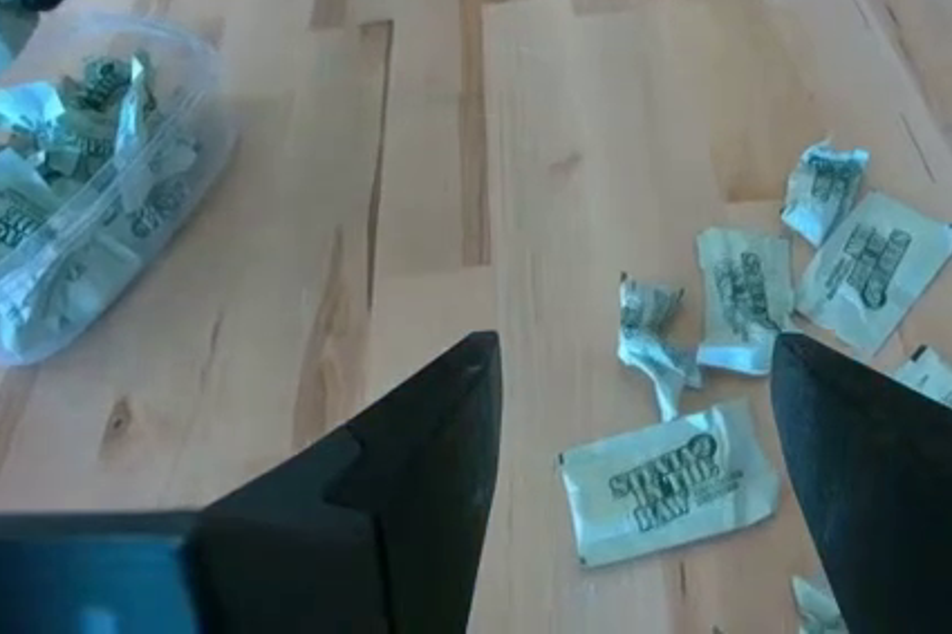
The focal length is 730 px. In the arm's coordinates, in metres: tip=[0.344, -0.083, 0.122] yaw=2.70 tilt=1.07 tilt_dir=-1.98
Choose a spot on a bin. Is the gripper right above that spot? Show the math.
Bin: pixel (32, 254)
Spot straight below the gripper: (636, 586)
Offset right in the image ≈ -0.187 m
Offset up in the image ≈ 0.089 m
Image right, in the arm's axes = (cos(yaw), sin(yaw)) = (cos(2.70), sin(2.70)) = (-0.904, 0.427)
Image up, in the arm's axes = (-sin(yaw), cos(yaw)) = (-0.427, -0.904)
Move = offset right * image right + offset up * image up = -0.187 * (-0.904, 0.427) + 0.089 * (-0.427, -0.904) = (0.131, -0.160) m
Goal = tip + move = (0.344, -0.083) + (0.131, -0.160) = (0.475, -0.243) m
Length of the move = sqrt(0.131^2 + (-0.160)^2) = 0.207 m
Lined up (within 0.02 m)? 0.207 >= 0.02, so no
